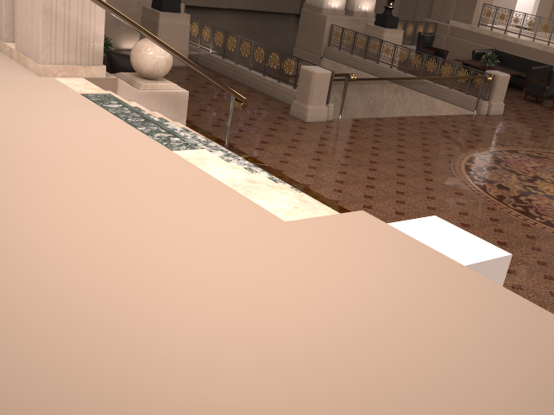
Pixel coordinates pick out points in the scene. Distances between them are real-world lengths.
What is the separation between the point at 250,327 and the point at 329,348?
417 millimetres

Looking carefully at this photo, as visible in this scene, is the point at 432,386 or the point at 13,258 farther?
the point at 13,258

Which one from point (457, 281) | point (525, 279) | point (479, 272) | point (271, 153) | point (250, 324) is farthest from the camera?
point (271, 153)

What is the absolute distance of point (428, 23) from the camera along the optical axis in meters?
21.0

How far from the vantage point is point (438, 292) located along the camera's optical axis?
4.51m

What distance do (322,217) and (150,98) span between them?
4.14m

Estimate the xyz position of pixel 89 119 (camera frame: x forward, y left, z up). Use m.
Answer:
(6.86, 1.68, 0.79)

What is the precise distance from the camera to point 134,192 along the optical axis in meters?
5.32

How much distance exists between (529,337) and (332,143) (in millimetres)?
7235

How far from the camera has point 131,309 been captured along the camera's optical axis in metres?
3.78

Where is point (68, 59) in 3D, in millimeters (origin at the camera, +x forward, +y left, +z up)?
(8173, 2208, 1564)

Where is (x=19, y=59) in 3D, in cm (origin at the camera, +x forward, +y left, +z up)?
(840, 279, 160)

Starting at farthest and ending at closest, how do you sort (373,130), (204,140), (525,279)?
(373,130)
(204,140)
(525,279)

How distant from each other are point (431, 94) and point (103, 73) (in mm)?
9203

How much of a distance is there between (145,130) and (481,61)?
44.1ft

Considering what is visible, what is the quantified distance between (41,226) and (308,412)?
7.29 feet

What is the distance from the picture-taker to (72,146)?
6.05 meters

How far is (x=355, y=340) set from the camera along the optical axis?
3.81 meters

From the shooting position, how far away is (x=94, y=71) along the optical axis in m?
8.36

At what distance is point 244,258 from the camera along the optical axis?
15.0 ft

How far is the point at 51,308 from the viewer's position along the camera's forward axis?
367 cm

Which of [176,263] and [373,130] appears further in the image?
[373,130]

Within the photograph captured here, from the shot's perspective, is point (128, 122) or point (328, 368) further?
point (128, 122)
